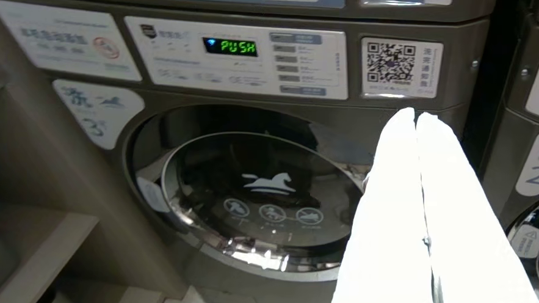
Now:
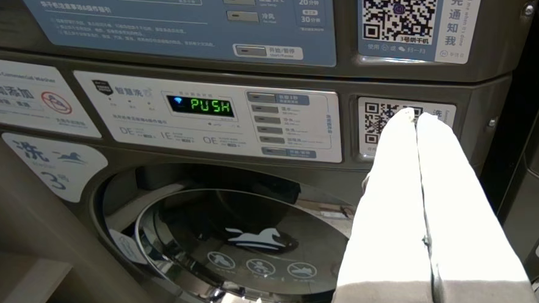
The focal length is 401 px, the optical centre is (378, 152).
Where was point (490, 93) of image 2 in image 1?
[471, 34]
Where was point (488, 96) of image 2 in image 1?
[469, 37]
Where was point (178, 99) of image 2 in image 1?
[211, 41]
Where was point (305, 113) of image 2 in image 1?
[318, 52]
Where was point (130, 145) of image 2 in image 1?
[166, 87]
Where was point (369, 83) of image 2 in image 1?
[371, 24]
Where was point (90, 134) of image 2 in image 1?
[132, 77]
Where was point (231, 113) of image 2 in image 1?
[255, 54]
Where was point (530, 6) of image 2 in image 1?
out of view
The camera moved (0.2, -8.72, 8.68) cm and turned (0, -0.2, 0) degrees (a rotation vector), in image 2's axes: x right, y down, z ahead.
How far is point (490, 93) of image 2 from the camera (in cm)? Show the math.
Same point in image 1: (471, 34)
Lens distortion: small
Without the rotation = (471, 34) rotated by (0, 0.2, 0) degrees = (472, 34)
Parallax in y = 34 - 93 = -59 px
Pixels from centre = 34 - 152 = -118 px
Depth = (focal length · move down - pixels from centre · move ahead) / parallax = (401 · (-8.72) - (-118) · 8.68) / (-59) = (-3496.72 - (-1024.24)) / (-59) = -2472.48 / (-59) = 41.9 cm
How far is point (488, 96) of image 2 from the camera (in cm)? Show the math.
Same point in image 1: (469, 37)
Lens distortion: small
Without the rotation = (469, 37) rotated by (0, 0.2, 0) degrees = (470, 37)
Parallax in y = 37 - 96 = -59 px
Pixels from centre = 37 - 152 = -115 px
Depth = (focal length · move down - pixels from centre · move ahead) / parallax = (401 · (-8.72) - (-115) · 8.68) / (-59) = (-3496.72 - (-998.2)) / (-59) = -2498.52 / (-59) = 42.3 cm
